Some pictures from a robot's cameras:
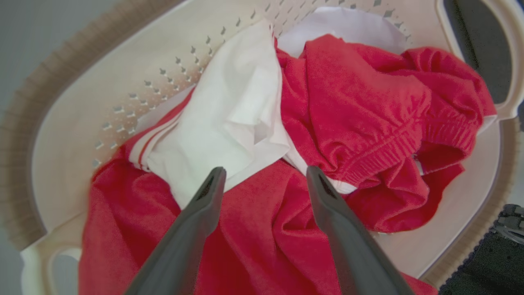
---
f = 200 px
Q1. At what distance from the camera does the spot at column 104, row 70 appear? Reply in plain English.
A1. Somewhere near 0.103 meters.

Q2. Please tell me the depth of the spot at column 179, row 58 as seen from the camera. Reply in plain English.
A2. It's about 0.137 meters away.

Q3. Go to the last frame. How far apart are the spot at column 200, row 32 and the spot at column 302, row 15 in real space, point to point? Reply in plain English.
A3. Estimated: 0.097 meters.

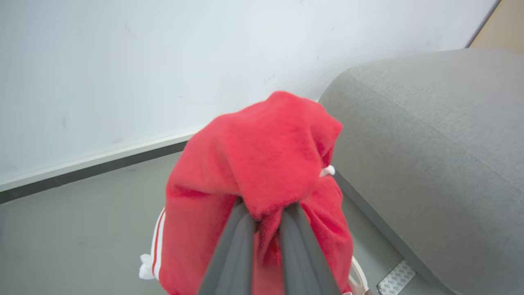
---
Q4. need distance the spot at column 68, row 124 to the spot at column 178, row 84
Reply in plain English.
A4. Somewhere around 0.288 meters.

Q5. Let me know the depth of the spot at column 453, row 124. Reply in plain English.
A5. Depth: 0.344 meters.

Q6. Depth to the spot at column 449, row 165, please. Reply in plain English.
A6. Somewhere near 0.328 meters.

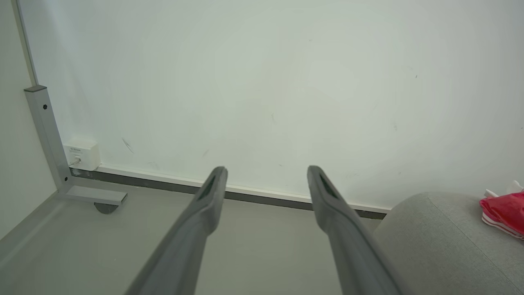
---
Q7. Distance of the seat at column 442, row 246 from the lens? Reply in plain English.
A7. Somewhere near 0.439 meters.

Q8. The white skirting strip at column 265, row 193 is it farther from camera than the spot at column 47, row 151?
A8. yes

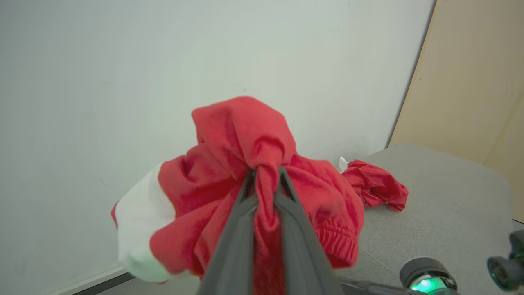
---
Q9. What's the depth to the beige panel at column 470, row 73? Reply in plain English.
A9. It's about 1.156 meters away.

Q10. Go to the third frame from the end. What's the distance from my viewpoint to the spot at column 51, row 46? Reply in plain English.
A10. The spot at column 51, row 46 sits about 0.365 meters away.

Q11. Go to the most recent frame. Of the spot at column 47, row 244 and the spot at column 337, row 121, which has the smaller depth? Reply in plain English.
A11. The spot at column 47, row 244.

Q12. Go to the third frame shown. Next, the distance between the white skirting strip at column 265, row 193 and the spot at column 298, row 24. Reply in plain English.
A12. ~0.579 meters

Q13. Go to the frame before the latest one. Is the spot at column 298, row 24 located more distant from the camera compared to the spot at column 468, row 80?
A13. no

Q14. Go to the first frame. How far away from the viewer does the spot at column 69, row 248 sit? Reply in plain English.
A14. I'd say 0.112 meters.

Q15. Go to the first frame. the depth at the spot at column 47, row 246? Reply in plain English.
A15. It's about 0.100 meters away.

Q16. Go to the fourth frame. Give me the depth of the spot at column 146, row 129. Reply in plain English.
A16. It's about 0.516 meters away.

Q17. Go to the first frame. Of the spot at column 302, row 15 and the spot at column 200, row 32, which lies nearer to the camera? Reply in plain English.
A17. The spot at column 200, row 32 is closest.

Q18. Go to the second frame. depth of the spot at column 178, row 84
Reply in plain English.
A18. 0.540 meters from the camera.

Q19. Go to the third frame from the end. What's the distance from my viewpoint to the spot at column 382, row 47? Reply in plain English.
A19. Roughly 0.821 meters from the viewpoint.

